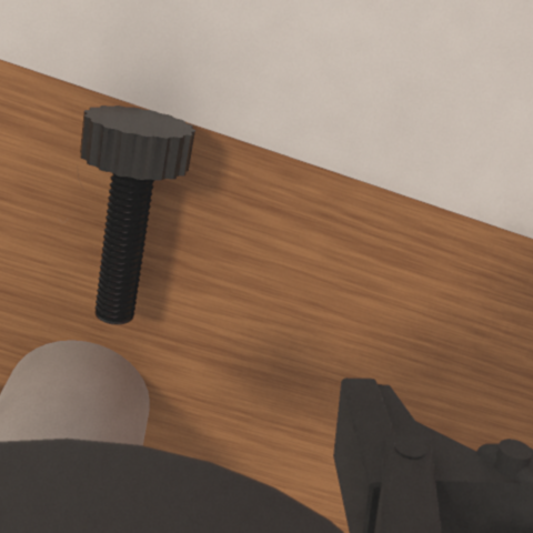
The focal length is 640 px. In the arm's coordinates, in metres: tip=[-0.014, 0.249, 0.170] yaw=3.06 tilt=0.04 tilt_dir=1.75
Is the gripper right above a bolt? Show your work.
Bolt: at (139, 157)
Spot straight below the gripper: (193, 172)
Offset right in the image ~ -0.015 m
Offset up in the image ~ 0.017 m
Image right, in the arm's axes = (cos(yaw), sin(yaw)) = (cos(3.06), sin(3.06)) = (-0.997, 0.082)
Image up, in the arm's axes = (-sin(yaw), cos(yaw)) = (-0.082, -0.997)
Move = offset right * image right + offset up * image up = -0.015 * (-0.997, 0.082) + 0.017 * (-0.082, -0.997) = (0.014, -0.018) m
Goal = tip + move = (-0.014, 0.249) + (0.014, -0.018) = (0.000, 0.231) m
Distance to move = sqrt(0.014**2 + (-0.018)**2) = 0.023 m
Lined up (within 0.02 m)? 0.023 >= 0.02, so no
